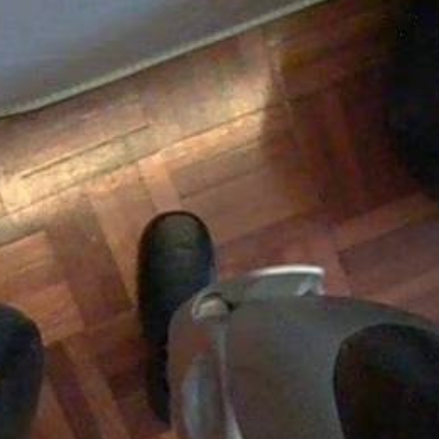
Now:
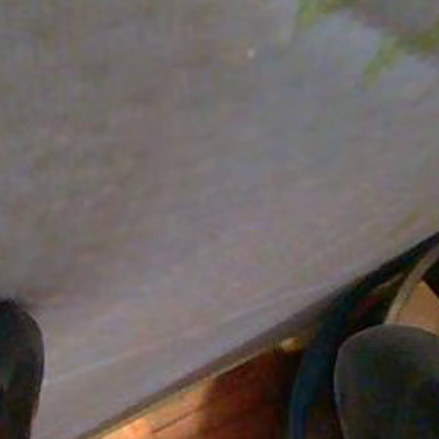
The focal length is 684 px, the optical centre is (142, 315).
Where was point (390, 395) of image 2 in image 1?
on the gripper
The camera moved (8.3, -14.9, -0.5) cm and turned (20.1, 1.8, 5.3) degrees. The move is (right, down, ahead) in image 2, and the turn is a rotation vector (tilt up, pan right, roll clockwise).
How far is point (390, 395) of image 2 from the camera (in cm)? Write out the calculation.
Match in image 1: it moves with the camera, so can't triangulate
Depth by eye ~ 8.5 cm
